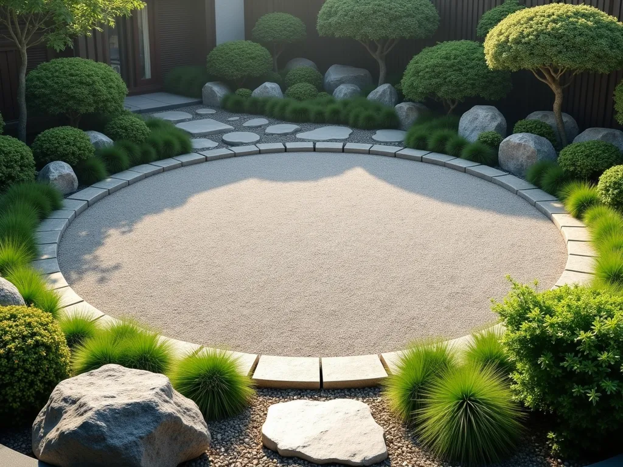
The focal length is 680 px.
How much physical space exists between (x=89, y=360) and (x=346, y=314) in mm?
1943

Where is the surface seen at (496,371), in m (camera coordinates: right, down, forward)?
(1.11, 0.83, 4.08)

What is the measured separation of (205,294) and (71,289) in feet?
3.58

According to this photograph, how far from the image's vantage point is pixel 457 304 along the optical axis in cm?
533

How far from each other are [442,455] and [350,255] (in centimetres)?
286

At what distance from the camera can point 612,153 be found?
7.71 m

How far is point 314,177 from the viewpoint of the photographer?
337 inches

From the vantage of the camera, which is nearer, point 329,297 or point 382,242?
point 329,297

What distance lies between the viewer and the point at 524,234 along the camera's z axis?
676 centimetres

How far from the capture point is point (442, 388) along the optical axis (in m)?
3.75

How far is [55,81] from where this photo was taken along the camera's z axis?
8859 mm

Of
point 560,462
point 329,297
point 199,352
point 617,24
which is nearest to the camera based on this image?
point 560,462

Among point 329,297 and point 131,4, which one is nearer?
point 329,297

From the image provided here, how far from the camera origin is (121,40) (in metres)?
12.7

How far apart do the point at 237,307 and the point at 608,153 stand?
190 inches

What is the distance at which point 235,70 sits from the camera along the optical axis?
12406mm

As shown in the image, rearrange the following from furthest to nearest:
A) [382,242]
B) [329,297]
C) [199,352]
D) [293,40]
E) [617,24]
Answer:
[293,40], [617,24], [382,242], [329,297], [199,352]

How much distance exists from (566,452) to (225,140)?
750 centimetres

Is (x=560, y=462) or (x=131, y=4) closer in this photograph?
(x=560, y=462)

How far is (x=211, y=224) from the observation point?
7.04 meters

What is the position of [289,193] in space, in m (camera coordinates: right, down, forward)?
(-0.26, -0.47, 7.98)

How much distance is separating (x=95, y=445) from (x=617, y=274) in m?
4.09

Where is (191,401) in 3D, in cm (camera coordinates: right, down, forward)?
(-65, 91, 370)
